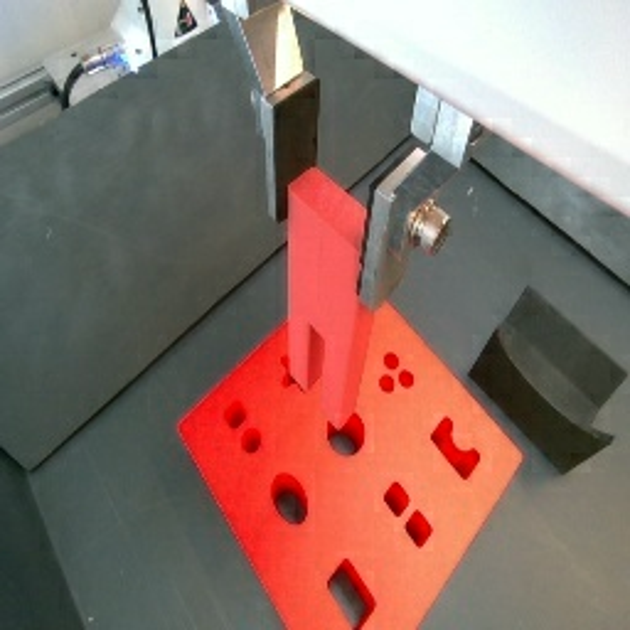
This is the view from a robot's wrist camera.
What is the distance between the red board seen at column 353, row 468 and the point at column 178, row 365, measured point to point?
Answer: Approximately 8.6 inches
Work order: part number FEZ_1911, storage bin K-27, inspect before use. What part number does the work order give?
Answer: FEZ_1911
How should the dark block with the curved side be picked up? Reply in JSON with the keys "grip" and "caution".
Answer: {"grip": "hold it across two opposite flat faces", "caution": "avoid gripping on the curved face, where it could slip"}
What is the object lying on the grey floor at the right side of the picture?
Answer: It is a dark block with a concave curved side.
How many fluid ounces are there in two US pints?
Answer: Two US pints are 32 US fluid ounces.
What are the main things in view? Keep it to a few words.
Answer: Metal gripper fingers, red forked block, red board with holes, dark curved block
